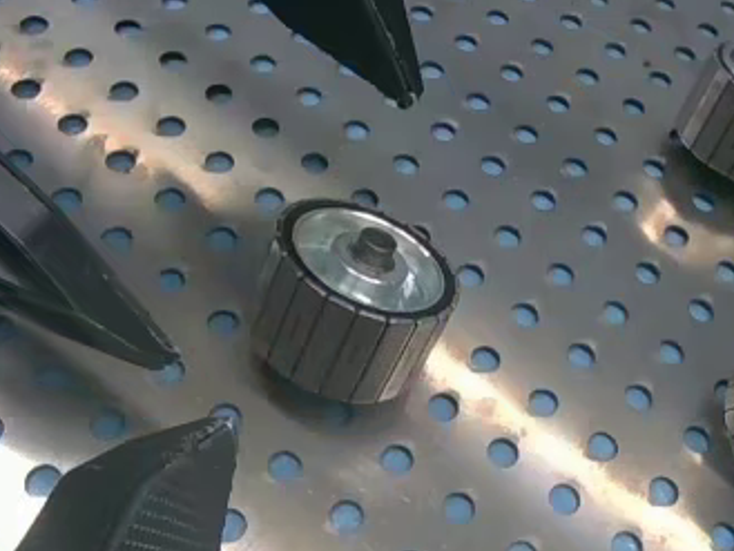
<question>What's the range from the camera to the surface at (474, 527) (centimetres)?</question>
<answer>19.5 centimetres</answer>
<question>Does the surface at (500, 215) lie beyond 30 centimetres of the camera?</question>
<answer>no</answer>
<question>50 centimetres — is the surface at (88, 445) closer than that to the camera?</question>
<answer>yes</answer>
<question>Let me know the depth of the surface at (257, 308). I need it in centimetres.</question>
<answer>19.8 centimetres</answer>
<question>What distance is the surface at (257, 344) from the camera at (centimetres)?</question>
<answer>19.8 centimetres</answer>
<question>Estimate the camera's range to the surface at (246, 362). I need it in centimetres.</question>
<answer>20.8 centimetres</answer>
